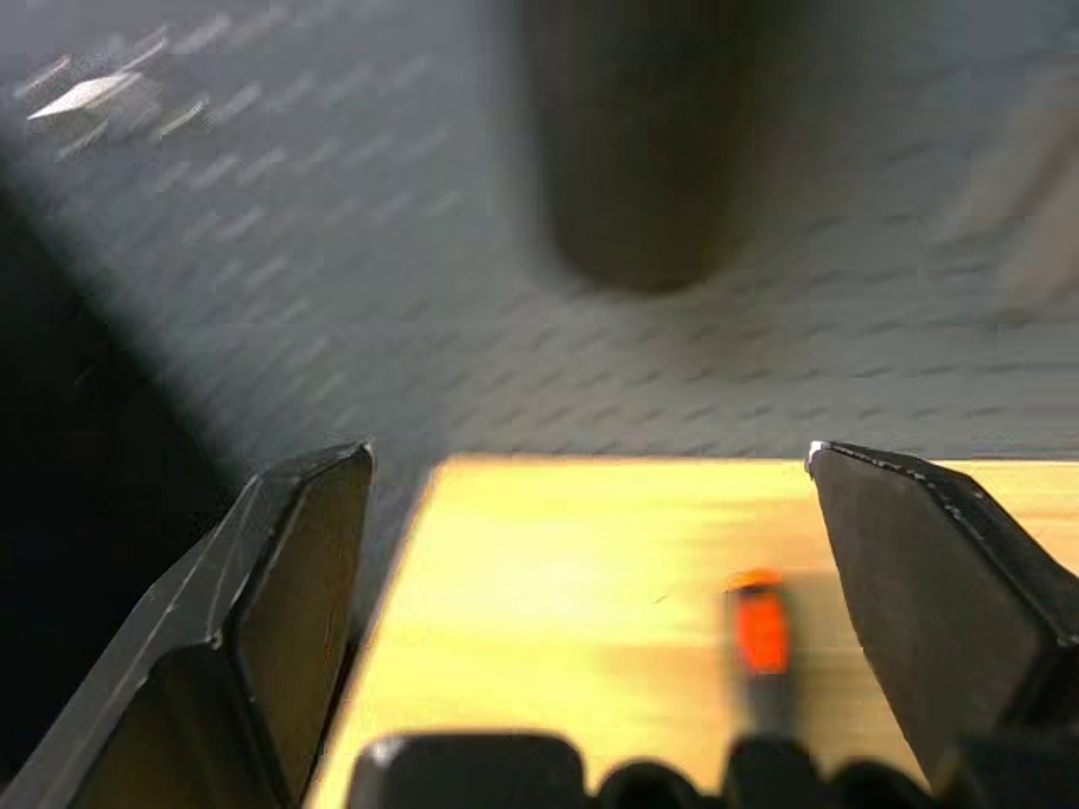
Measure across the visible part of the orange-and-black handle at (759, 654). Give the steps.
Real size ≈ 2.0 cm
Edges: (737, 657), (791, 652)
Size in pixels = √((791 − 737)² + (657 − 652)²) = 54 px
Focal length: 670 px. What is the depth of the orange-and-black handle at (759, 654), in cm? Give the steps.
Distance from the camera = focal length × real size / size in pixels = 670 × 2.0 / 54 = 24.8 cm
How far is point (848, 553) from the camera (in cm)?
9.6
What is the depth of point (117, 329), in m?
0.366
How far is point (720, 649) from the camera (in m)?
0.259
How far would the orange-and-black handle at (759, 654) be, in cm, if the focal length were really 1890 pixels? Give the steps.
Distance from the camera = focal length × real size / size in pixels = 1890 × 2.0 / 54 = 70.0 cm
